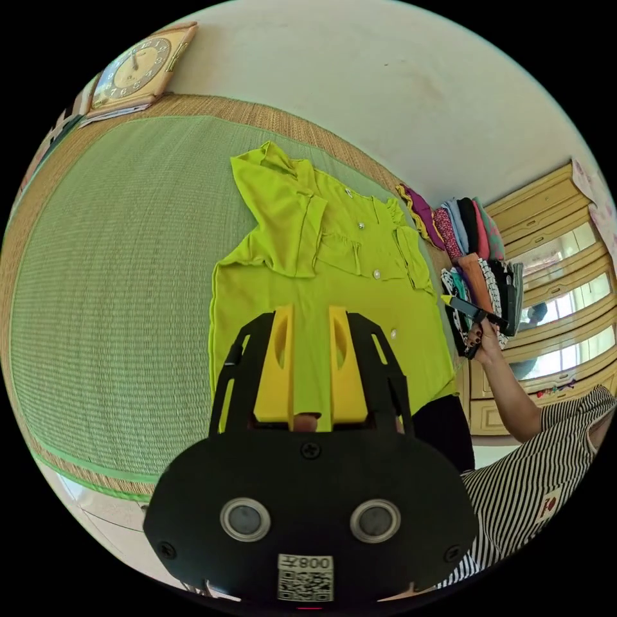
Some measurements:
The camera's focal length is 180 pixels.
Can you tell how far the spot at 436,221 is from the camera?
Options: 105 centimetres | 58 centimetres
105 centimetres
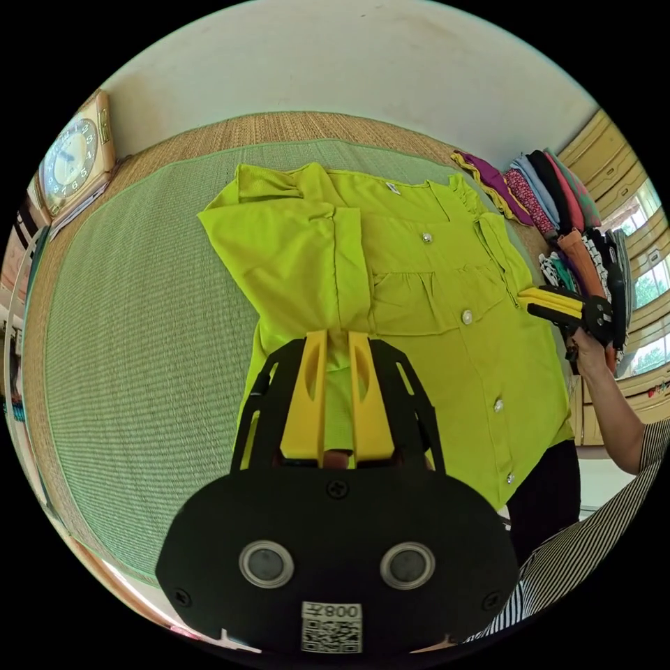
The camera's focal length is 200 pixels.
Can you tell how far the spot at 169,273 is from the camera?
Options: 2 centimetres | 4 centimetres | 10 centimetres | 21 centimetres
21 centimetres
